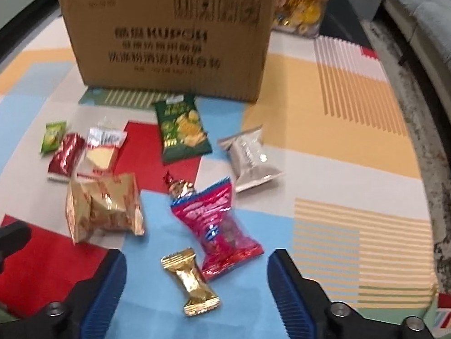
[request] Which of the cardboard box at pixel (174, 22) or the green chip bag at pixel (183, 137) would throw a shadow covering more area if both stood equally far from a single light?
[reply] the cardboard box
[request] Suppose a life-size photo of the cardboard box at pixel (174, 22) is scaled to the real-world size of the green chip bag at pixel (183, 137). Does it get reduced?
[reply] yes
